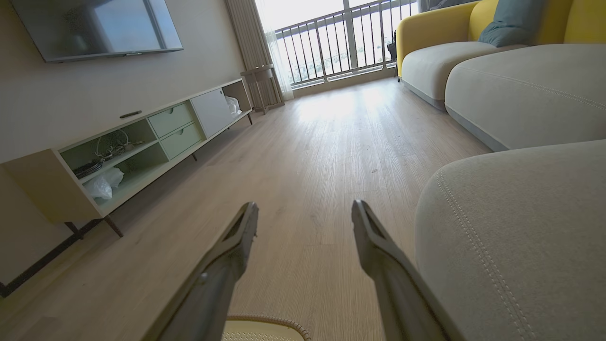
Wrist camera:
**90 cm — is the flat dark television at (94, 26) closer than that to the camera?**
No

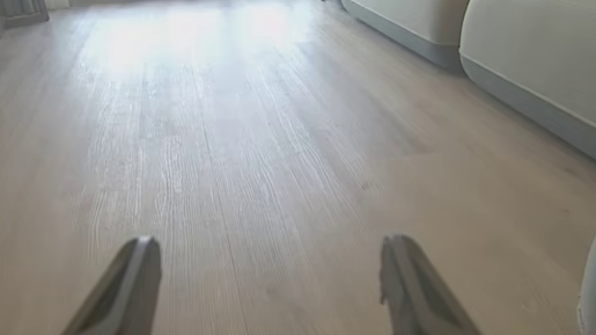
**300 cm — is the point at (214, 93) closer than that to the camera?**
Yes

